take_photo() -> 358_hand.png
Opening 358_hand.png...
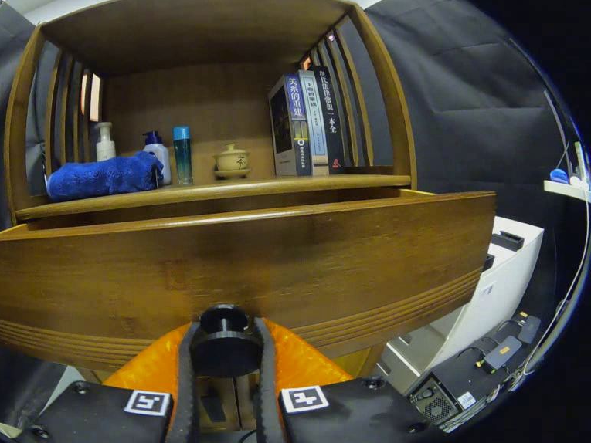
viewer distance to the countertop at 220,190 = 26 centimeters
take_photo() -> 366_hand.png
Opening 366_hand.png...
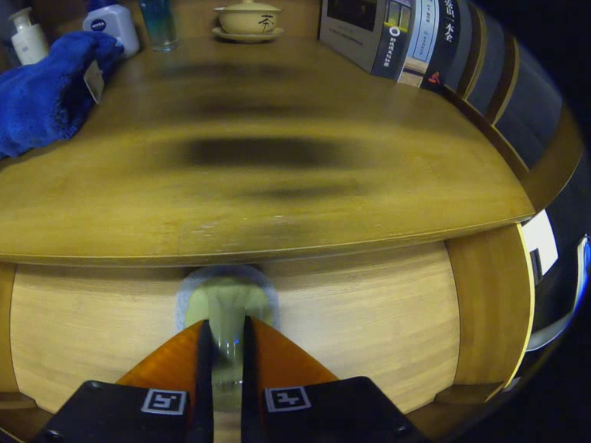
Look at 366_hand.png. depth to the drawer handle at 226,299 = 15 centimeters
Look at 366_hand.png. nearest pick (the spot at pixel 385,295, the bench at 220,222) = the bench at 220,222
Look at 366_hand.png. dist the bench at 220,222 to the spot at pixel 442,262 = 26 centimeters
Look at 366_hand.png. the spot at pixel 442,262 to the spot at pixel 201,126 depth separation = 12 centimeters
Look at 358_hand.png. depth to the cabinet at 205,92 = 54 centimeters
